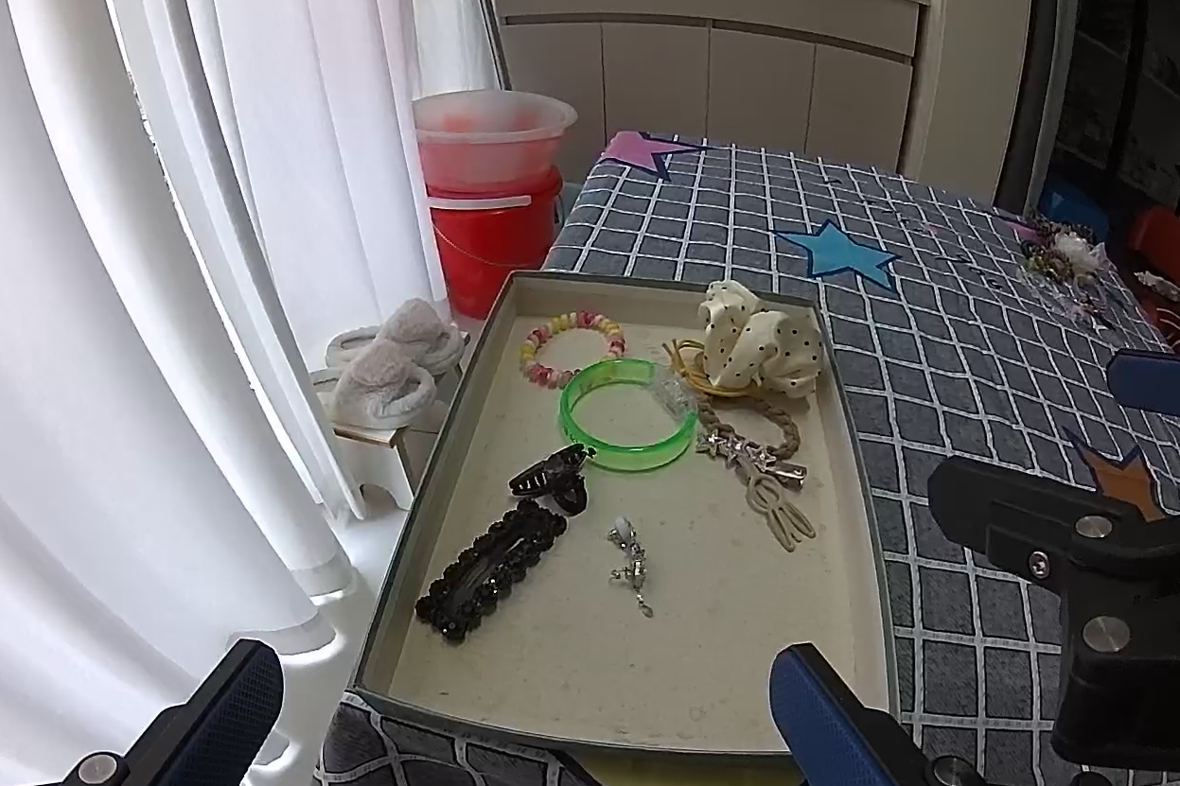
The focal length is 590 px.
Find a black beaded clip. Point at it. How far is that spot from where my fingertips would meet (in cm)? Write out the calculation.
Where the fingertips would meet: at (522, 629), depth ~ 13.1 cm
Black beaded clip: at (492, 572), depth ~ 25.9 cm
Forward = object depth - fingertip depth = 25.9 - 13.1 = 12.8 cm
Right of the fingertips ~ -1.3 cm
Down from the fingertips ~ 0.8 cm
Total distance = sqrt(forward**2 + right**2 + down**2) = sqrt(12.8**2 + (-1.3)**2 + 0.8**2) = 12.9 cm
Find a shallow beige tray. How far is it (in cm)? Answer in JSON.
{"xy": [852, 486], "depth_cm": 26.0}
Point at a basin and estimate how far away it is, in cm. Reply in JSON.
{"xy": [493, 154], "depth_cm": 101.5}
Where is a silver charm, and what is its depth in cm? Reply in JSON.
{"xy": [633, 565], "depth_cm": 26.1}
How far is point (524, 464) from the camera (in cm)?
31.1
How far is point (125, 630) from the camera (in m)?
0.456
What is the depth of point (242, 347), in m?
0.680
